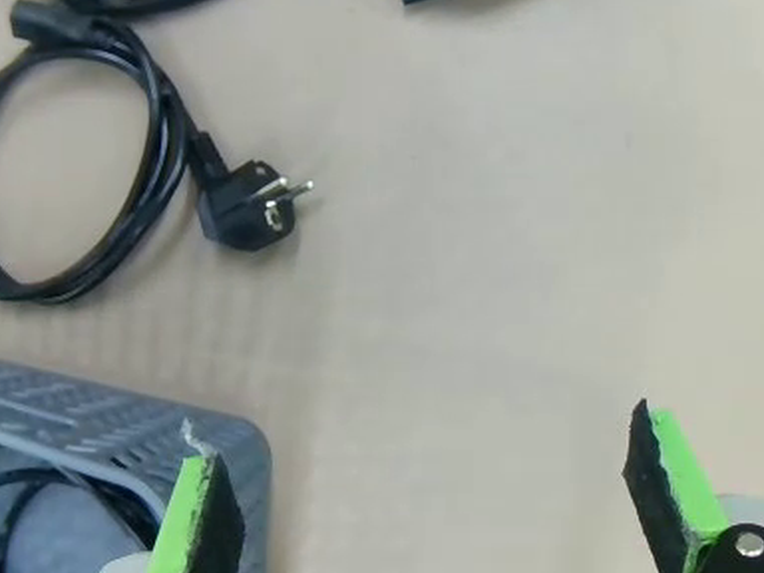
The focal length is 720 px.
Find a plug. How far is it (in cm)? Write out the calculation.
Location: (245, 201)
Endpoints: (217, 242), (254, 161)
Span in pixels = √((254 - 217)² + (242 - 161)²) = 89 px
Physical span ≈ 3.9 cm
Distance from the camera = focal length · physical span / span in pixels = 720 · 3.9 / 89 = 31.6 cm
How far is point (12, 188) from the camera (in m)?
0.345
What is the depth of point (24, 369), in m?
0.333
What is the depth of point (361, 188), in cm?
32.8
